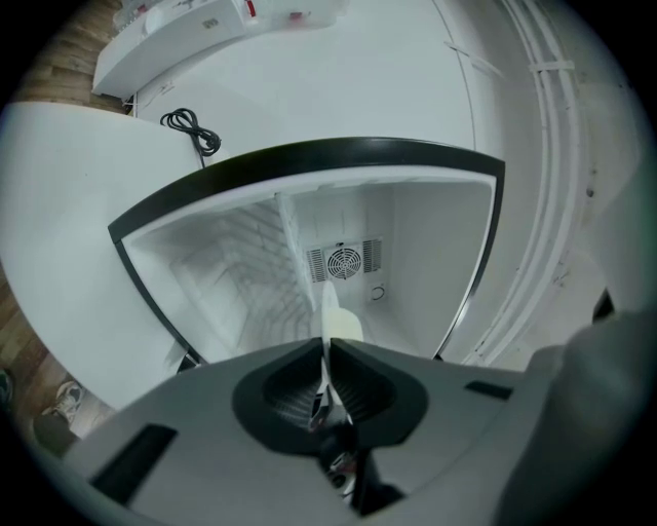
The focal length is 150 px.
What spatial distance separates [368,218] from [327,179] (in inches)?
9.79

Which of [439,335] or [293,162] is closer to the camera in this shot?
[293,162]

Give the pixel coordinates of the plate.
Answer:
[334, 316]

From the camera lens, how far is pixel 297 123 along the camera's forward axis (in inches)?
14.55

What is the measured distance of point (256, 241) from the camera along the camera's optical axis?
31.5cm

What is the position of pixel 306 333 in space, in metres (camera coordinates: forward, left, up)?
(0.394, 0.055, -0.194)

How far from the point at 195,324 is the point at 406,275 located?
16.15 inches

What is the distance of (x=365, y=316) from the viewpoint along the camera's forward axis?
0.423 m

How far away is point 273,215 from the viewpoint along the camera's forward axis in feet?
0.976

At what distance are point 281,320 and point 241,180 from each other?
411 mm

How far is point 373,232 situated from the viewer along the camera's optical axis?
344 mm

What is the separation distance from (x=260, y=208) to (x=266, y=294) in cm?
21.3

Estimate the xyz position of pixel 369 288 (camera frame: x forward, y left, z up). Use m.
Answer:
(0.415, -0.116, -0.073)

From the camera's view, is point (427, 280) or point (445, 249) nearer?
point (445, 249)

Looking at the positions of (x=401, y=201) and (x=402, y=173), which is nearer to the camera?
(x=402, y=173)

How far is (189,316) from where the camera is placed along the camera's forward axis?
16.4 cm

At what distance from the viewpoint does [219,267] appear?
0.259 metres

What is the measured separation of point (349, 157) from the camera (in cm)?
9.3
